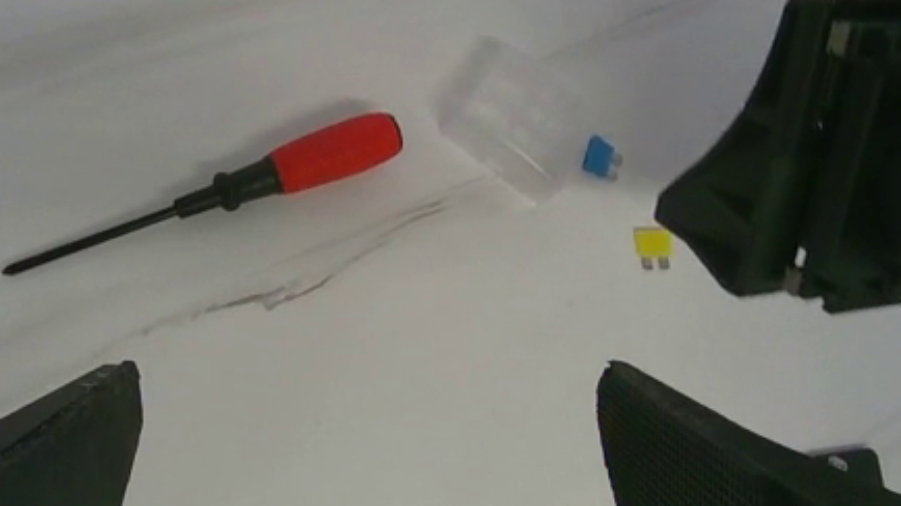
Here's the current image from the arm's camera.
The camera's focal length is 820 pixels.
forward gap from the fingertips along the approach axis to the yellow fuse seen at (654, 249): 18.0 cm
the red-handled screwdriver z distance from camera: 33.5 cm
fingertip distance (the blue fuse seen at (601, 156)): 28.5 cm
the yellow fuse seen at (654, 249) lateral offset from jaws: 14.6 cm to the right
